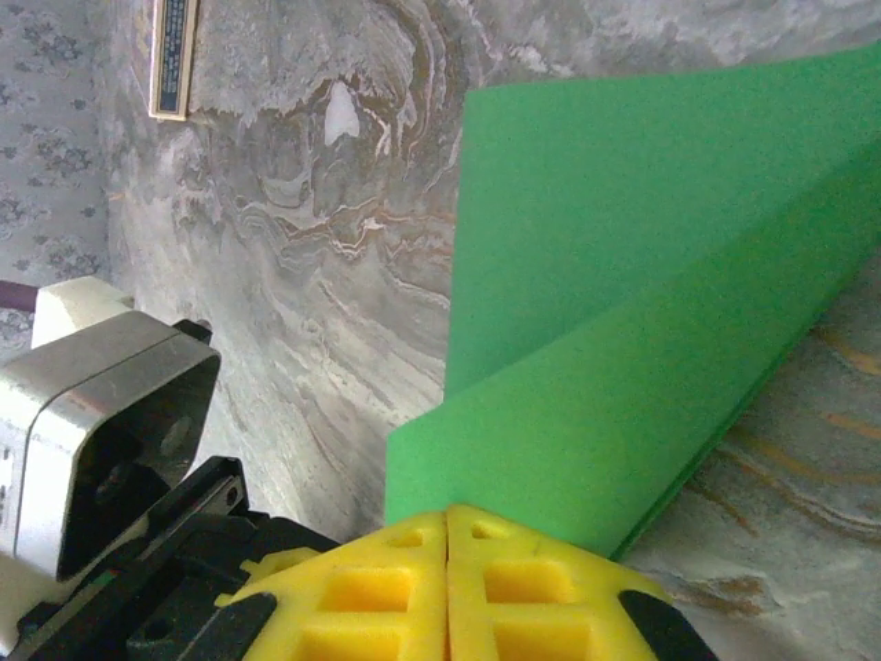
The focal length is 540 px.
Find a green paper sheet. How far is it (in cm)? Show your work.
Position in the image: (658, 230)
Opposite edges: (601, 552), (674, 75)
Apparent size = √((674 - 601)² + (552 - 75)²) = 483 px
True size ≈ 7.0 cm
Depth = focal length · true size / apparent size = 540 · 7.0 / 483 = 7.8 cm
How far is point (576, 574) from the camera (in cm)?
6.8
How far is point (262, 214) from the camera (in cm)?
21.9
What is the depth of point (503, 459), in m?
0.084
